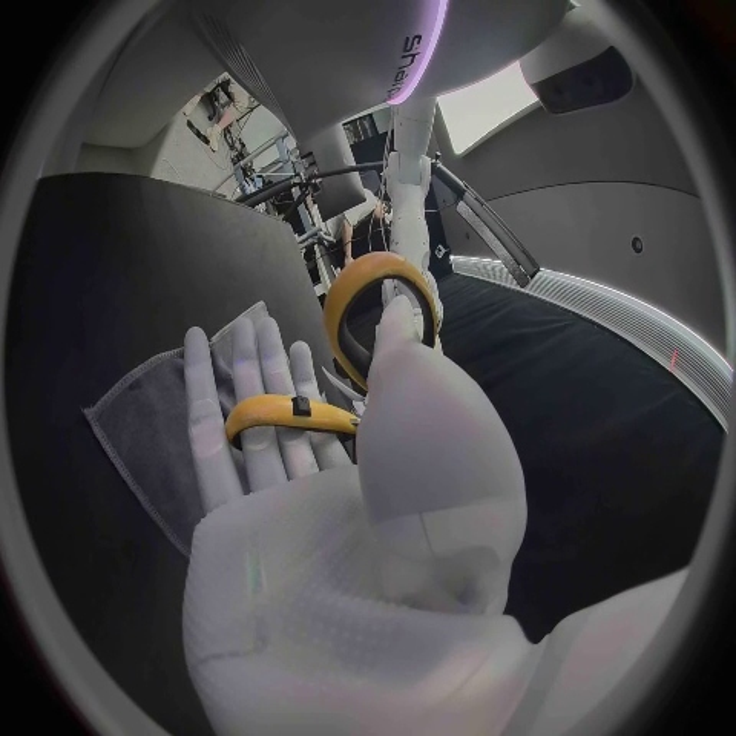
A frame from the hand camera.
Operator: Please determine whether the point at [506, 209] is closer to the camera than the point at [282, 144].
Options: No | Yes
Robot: No
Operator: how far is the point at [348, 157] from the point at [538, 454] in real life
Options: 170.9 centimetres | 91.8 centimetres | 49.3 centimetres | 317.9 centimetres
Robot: 170.9 centimetres
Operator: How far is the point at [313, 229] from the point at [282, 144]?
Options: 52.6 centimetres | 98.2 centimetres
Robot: 52.6 centimetres
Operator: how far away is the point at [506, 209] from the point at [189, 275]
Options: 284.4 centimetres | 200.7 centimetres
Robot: 200.7 centimetres
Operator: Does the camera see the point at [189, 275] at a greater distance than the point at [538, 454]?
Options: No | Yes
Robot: No
